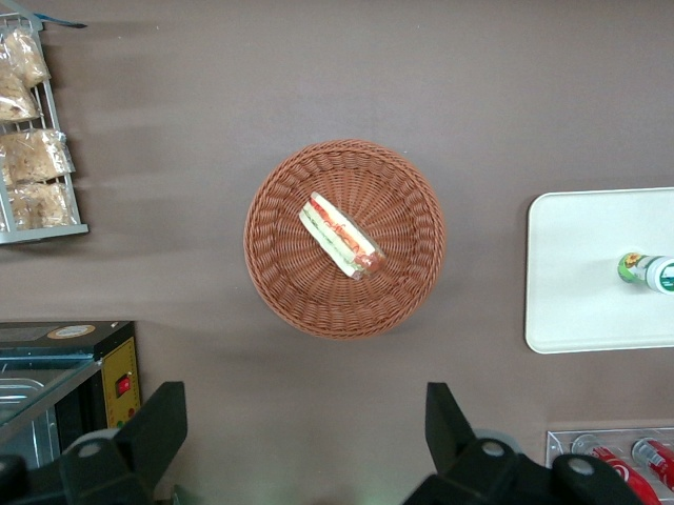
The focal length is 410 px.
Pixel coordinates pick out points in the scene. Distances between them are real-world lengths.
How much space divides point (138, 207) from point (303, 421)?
423mm

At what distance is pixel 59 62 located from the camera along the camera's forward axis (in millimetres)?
570

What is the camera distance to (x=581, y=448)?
0.697 metres

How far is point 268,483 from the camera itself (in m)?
0.679

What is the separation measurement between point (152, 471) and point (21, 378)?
1.651ft

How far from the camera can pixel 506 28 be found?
577 millimetres

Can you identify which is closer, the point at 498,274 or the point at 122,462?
the point at 122,462

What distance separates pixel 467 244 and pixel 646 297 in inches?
11.90

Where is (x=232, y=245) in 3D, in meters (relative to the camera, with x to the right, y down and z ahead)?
(-0.164, -0.019, 0.622)

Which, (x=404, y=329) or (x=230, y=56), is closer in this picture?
(x=230, y=56)

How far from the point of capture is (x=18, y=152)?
54.1cm

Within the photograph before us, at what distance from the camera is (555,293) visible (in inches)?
25.15

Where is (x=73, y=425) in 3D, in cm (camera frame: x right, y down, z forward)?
(-34.8, 21.9, 53.0)

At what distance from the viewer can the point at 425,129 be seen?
60.0 cm

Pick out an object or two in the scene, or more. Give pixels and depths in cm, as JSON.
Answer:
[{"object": "tray", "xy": [579, 274], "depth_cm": 63.6}]

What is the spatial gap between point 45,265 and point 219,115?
0.352m

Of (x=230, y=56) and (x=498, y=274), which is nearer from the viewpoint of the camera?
(x=230, y=56)

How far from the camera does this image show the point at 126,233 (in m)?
0.615
